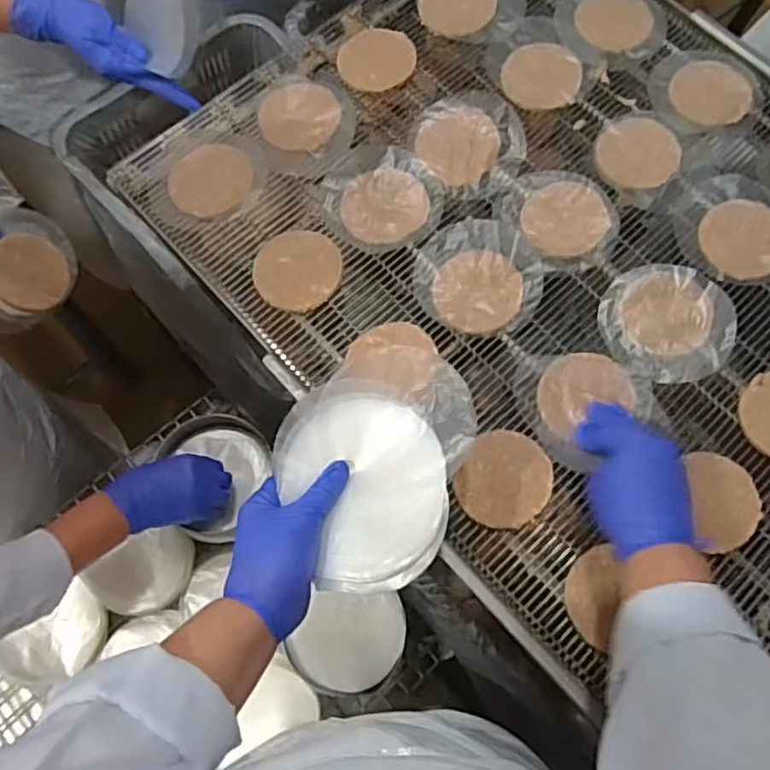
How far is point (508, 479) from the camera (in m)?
0.58
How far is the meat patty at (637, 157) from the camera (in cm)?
69.7
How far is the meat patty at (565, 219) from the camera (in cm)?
66.8
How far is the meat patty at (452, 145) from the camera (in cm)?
69.5
